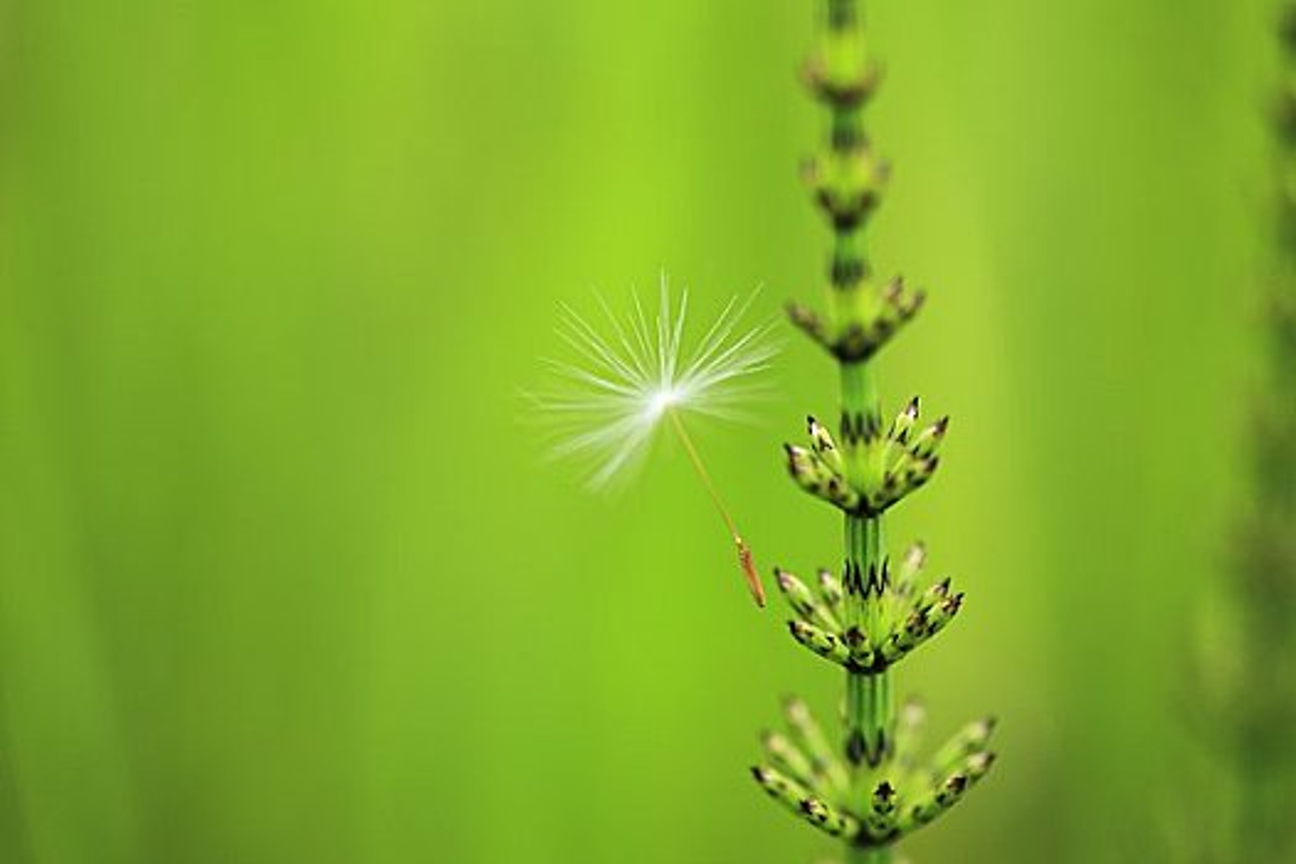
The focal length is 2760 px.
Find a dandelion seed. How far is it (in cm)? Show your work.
Pixel: (652, 391)
Edges: (536, 393), (759, 391)
Size in the image = sqrt((759 - 536)^2 + (393 - 391)^2) = 223 px
Actual size ≈ 1.0 cm
Depth = focal length * actual size / size in the image = 2760 * 1.0 / 223 = 12.4 cm
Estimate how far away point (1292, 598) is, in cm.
16.1
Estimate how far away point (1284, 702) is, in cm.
16.4
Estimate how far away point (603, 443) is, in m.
0.122
